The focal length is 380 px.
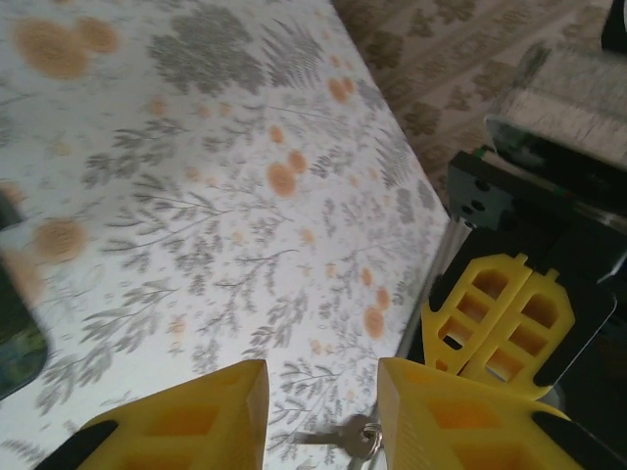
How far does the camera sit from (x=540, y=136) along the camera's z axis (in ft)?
0.311

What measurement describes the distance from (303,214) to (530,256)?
11.85 inches

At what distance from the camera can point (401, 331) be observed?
19.59 inches

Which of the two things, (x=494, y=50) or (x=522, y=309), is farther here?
(x=494, y=50)

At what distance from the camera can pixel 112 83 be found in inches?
11.82

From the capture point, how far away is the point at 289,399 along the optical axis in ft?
1.109

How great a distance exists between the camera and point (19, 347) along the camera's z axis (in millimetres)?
155

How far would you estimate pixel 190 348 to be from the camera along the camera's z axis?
0.286 m

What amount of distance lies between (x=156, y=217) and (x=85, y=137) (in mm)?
74

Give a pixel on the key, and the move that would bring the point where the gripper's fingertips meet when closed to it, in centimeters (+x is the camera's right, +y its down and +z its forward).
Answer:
[328,438], offset (0.9, 15.7, 26.5)

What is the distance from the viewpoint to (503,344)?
5.35 inches

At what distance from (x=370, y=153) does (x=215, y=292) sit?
0.354 meters

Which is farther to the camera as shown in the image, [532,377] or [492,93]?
[492,93]

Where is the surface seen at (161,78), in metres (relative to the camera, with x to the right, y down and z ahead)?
(-0.138, -0.139, 0.335)

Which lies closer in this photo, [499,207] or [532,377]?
[532,377]

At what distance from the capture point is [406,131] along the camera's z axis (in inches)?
28.80

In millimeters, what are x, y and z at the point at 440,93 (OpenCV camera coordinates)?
(217, -250, 669)

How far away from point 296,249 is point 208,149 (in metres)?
0.132
